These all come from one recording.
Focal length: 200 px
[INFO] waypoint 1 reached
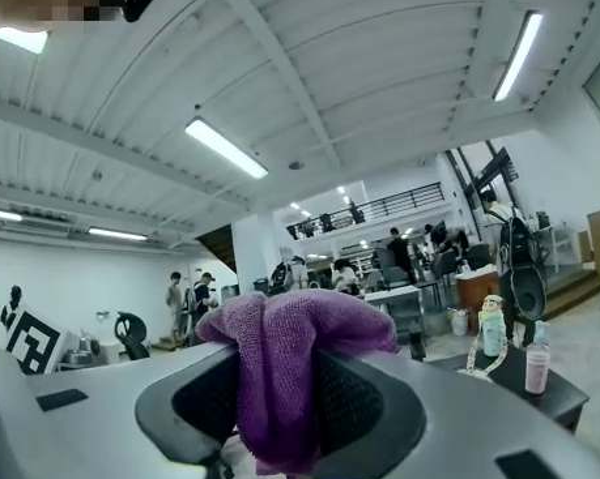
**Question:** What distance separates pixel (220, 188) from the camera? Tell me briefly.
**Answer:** Pixel (220, 188) sits 10.1 ft from the camera.

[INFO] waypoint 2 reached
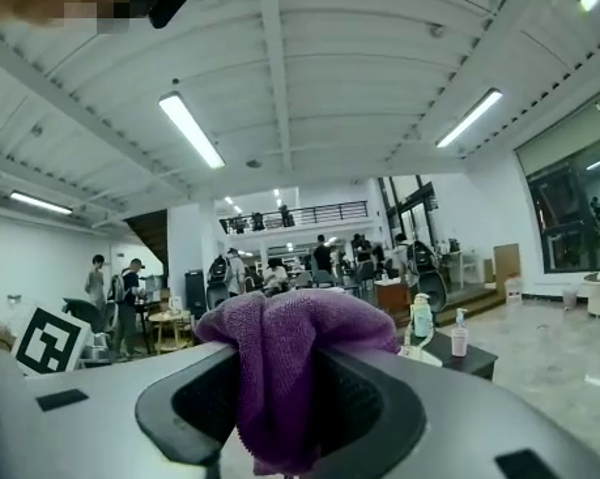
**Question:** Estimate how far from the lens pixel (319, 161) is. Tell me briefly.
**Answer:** Pixel (319, 161) is at a depth of 10.7 ft.

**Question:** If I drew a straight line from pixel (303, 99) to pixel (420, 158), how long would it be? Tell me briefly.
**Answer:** Measured in 3D, the distance from pixel (303, 99) to pixel (420, 158) is 9.1 ft.

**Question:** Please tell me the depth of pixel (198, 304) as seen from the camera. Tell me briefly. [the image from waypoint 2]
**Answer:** From the lens, pixel (198, 304) is about 10.9 ft away.

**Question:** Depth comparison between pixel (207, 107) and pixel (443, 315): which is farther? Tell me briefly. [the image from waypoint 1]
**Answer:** Checking pixel (207, 107) against pixel (443, 315), the farther from the camera turns out to be pixel (443, 315).

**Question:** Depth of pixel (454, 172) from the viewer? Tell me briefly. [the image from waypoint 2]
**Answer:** The distance between the lens and pixel (454, 172) is 12.0 ft.

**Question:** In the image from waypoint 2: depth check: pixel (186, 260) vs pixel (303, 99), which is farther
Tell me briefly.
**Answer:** Between pixel (186, 260) and pixel (303, 99), the greater distance from the camera belongs to pixel (186, 260).

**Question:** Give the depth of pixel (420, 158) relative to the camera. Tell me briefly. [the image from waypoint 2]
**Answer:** Pixel (420, 158) sits 11.3 ft from the camera.

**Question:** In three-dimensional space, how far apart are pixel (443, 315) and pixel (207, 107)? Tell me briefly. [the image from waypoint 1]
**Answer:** Measured point to point, pixel (443, 315) and pixel (207, 107) are 12.6 ft apart.

